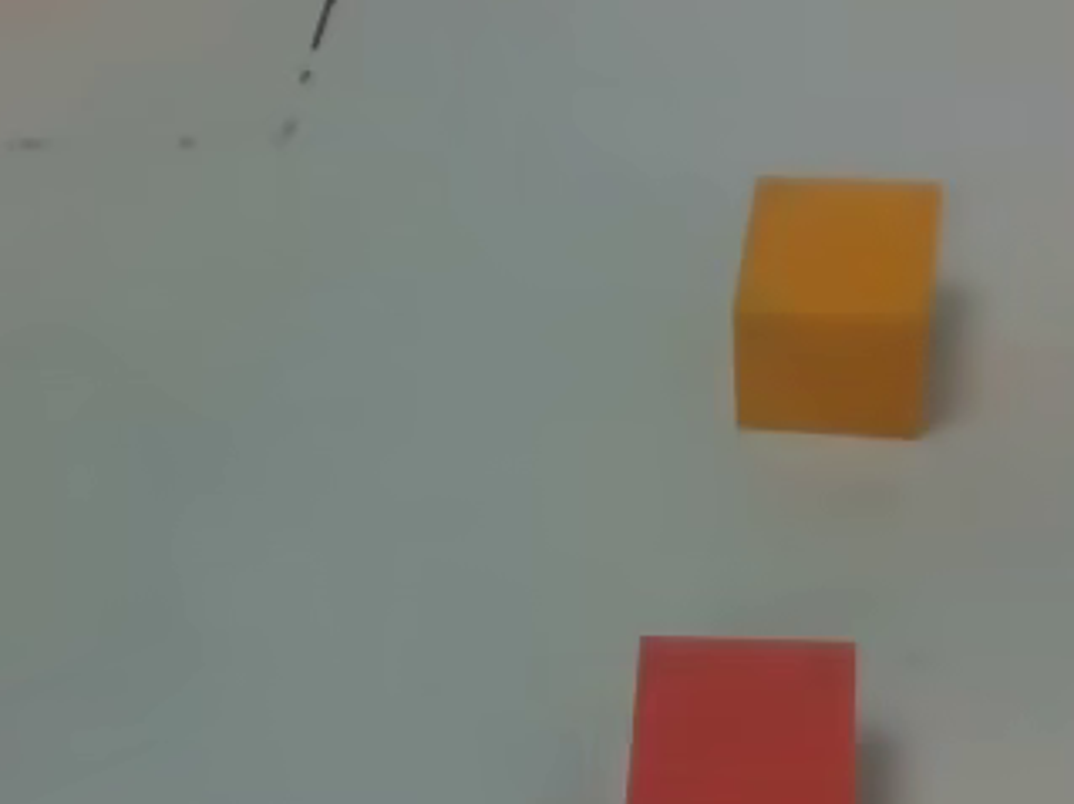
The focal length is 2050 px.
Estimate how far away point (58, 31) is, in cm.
58.9
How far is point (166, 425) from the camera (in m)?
0.489
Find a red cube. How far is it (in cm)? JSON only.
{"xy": [745, 778], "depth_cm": 36.5}
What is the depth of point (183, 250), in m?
0.526
